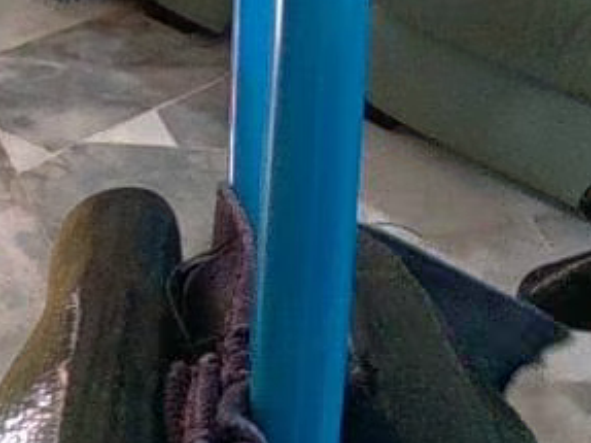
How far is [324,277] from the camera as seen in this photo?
0.058m

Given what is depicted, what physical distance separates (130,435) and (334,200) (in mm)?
22

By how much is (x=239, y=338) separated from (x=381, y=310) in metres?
0.013

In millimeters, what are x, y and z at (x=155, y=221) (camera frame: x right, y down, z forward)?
(-15, 0, 87)

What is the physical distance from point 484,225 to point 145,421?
1.174m

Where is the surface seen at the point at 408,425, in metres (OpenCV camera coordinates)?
(0.008, 0.015, 0.064)

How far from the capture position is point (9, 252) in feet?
3.446

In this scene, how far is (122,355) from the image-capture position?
0.065 m

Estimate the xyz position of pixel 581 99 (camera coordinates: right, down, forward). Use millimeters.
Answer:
(337, -147, 1048)

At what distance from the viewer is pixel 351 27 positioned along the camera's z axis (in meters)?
0.057

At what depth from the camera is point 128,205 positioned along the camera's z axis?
0.089 m

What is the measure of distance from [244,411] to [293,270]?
0.038ft

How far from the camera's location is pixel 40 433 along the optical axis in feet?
0.195

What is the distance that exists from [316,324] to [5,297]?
100.9cm

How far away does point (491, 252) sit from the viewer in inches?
45.97

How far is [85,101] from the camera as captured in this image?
1296 mm

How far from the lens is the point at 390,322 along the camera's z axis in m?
0.072
